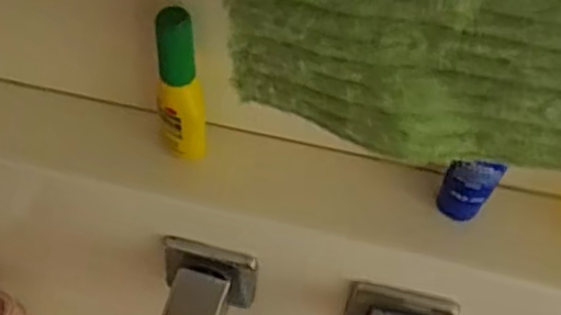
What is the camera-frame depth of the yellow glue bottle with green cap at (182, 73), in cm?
37.2
